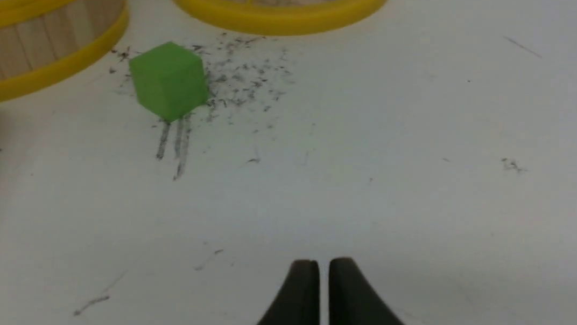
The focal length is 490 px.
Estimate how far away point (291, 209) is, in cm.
27.6
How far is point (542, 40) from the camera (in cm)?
41.9
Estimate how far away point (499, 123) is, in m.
0.336
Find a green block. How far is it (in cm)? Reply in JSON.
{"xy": [169, 76], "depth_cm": 31.1}
